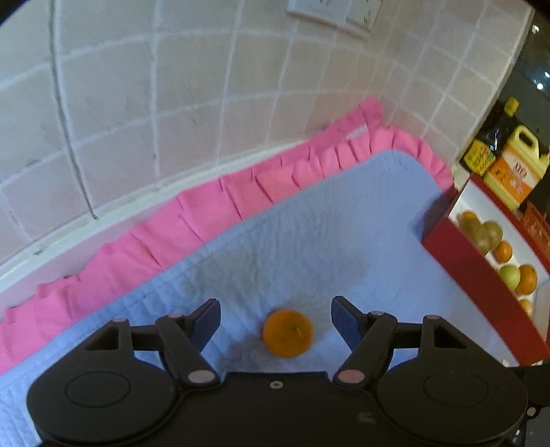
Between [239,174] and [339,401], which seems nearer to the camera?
[339,401]

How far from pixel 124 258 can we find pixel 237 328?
12.3cm

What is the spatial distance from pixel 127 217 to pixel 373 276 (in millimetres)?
267

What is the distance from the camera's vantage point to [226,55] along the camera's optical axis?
18.6cm

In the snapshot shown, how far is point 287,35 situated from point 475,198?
44.9 cm

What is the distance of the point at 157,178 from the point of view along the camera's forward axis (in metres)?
0.24

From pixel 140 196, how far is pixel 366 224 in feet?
0.88

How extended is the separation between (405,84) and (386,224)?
0.977 ft

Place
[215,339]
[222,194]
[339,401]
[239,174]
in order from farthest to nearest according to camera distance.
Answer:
[239,174], [222,194], [215,339], [339,401]

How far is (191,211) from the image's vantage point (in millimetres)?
253

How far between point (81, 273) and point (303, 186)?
281mm

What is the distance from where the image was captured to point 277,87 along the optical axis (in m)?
0.26

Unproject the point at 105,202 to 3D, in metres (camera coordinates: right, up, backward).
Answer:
(-0.162, 0.035, -0.207)

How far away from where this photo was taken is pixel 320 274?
255 mm

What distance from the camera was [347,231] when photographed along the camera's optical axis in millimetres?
300

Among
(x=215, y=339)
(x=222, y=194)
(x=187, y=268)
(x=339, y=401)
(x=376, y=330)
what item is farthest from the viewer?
(x=222, y=194)

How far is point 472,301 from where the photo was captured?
0.922 ft

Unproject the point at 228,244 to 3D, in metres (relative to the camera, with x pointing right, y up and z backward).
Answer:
(-0.044, -0.006, -0.246)

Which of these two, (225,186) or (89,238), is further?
(225,186)

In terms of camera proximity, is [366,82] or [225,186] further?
[366,82]

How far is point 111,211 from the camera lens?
21.8 centimetres

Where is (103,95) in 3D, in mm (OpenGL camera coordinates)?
(-126, 106, -137)

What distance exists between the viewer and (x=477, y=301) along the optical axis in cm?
27.4
